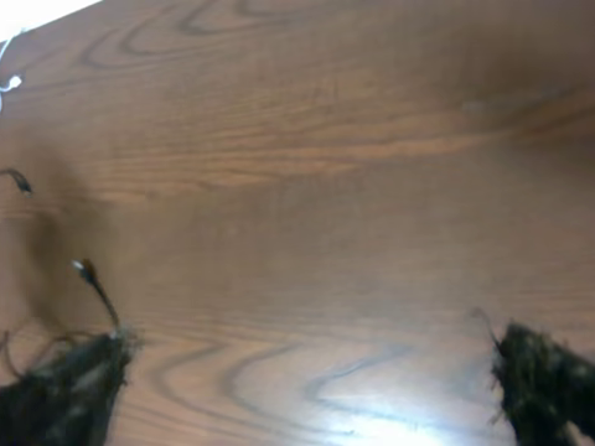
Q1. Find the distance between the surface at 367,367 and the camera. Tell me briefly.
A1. Approximately 38 cm.

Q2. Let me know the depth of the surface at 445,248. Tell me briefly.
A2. 37 cm, roughly.

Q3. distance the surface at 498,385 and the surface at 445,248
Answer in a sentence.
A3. It comes to 12 cm.

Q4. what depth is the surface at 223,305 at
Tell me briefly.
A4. 45 cm from the camera.

